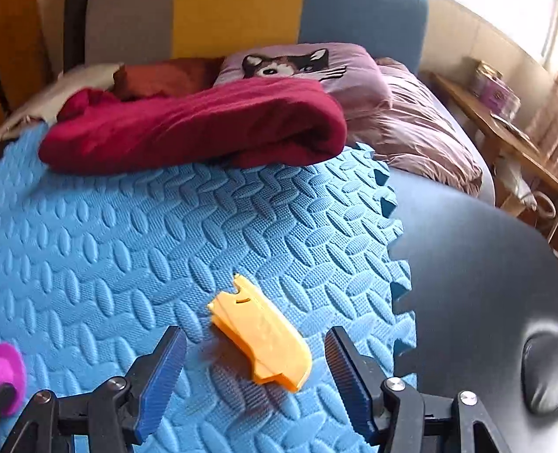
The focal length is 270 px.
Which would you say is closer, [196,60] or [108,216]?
[108,216]

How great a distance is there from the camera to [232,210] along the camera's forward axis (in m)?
0.213

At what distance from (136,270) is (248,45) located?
2.450 ft

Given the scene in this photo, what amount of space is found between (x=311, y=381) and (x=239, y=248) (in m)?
0.103

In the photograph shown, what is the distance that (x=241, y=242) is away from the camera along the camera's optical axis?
0.641 feet

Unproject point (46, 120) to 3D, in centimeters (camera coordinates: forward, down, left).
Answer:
(37.4, -24.5, 47.4)

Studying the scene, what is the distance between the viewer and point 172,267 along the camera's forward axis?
17.3 cm

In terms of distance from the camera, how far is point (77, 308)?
0.141 metres

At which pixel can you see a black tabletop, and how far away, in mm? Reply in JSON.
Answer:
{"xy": [480, 281], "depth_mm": 215}

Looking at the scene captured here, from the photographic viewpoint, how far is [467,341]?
0.170 meters

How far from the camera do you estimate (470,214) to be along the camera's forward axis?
288 millimetres

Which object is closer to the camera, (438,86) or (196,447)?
(196,447)

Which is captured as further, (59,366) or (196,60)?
(196,60)

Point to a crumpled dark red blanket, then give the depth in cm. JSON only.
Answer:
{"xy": [195, 132], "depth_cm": 20.8}

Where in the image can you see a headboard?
[243, 0]

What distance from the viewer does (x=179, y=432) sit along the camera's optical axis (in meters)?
0.107

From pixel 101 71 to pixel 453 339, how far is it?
0.857 meters

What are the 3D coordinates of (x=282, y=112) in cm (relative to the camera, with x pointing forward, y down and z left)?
(19.3, -8.7, -0.4)

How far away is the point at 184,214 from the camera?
0.205 m

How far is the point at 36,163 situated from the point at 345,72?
52.0 cm
